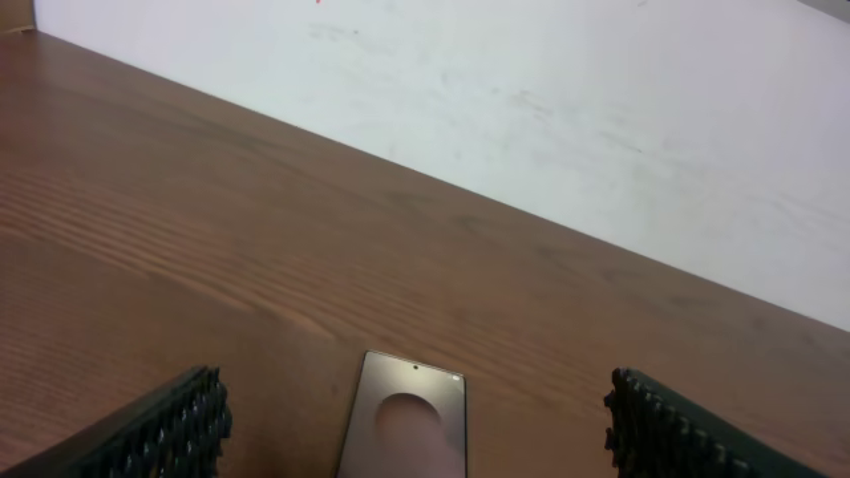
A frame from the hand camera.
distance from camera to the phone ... 0.27 meters
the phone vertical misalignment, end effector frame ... 0.16 meters down
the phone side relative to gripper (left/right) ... left
